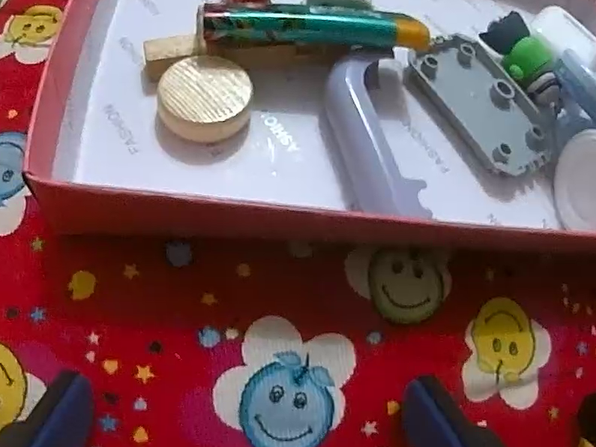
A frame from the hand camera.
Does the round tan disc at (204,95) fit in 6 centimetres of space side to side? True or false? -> true
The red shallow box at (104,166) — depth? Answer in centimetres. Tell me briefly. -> Estimated at 13.9 centimetres.
